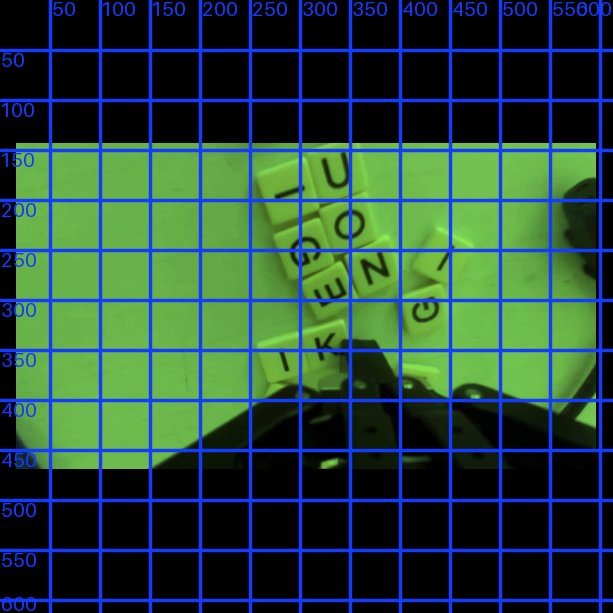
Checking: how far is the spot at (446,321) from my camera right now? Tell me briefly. 182 mm or so.
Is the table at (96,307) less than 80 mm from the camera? no
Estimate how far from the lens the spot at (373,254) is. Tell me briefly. Looks like 161 mm.
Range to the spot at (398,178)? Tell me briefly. Maybe 154 mm.
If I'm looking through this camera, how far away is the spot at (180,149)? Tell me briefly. 136 mm.
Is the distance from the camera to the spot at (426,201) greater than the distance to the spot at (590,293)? no
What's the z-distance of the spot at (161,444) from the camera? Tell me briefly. I'd say 182 mm.
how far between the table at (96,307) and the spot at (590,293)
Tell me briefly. The distance is about 211 mm.
